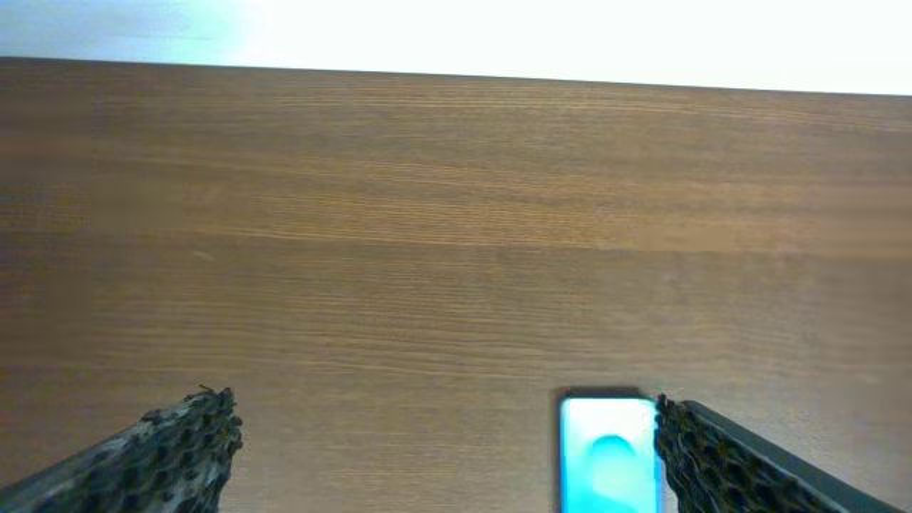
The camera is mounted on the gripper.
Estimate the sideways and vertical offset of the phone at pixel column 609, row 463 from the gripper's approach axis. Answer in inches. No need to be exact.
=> It's 5 in right and 9 in down in the gripper's frame.
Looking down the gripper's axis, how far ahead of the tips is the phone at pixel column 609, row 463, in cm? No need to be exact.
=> Still 18 cm.
